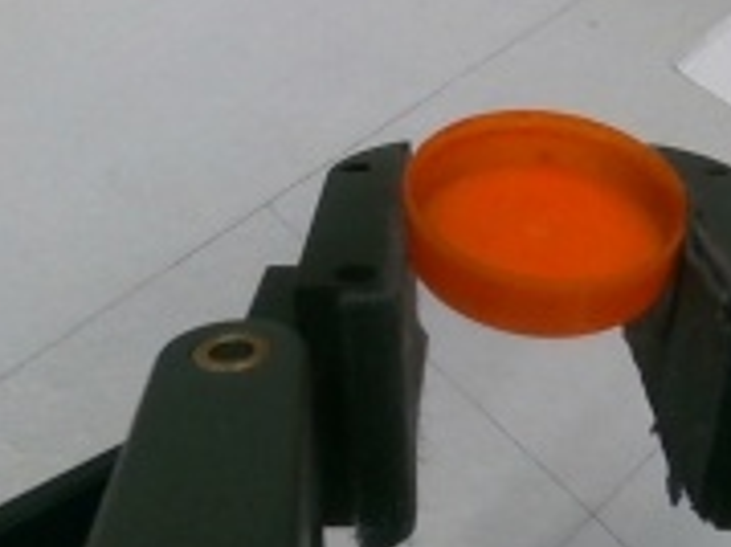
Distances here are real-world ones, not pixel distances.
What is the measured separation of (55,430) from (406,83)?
0.11 meters

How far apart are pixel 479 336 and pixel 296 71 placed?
8.3cm

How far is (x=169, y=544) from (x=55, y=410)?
0.12 meters

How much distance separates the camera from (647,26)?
0.22 metres

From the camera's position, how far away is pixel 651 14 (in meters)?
0.22

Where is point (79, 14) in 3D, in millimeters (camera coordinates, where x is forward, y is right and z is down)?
(229, -69, -64)

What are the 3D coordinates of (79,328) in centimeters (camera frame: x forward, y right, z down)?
(17.6, -5.4, 1.1)

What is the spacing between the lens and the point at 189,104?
0.687ft

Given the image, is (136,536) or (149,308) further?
(149,308)

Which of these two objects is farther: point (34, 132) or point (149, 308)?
point (34, 132)

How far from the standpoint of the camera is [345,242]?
89 millimetres

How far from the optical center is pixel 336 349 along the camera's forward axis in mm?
81

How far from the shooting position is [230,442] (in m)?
0.07

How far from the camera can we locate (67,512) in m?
0.07

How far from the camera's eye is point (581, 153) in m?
0.10

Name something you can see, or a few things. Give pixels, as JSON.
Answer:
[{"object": "orange cap", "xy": [541, 222]}]

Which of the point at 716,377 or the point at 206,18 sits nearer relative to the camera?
the point at 716,377
